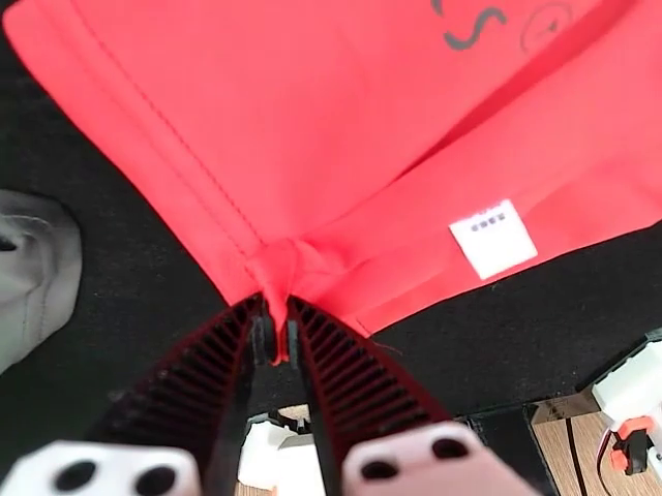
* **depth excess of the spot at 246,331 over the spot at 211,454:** 3.4cm.
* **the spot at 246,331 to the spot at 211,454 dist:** 3.7cm.
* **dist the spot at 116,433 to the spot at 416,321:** 15.0cm.
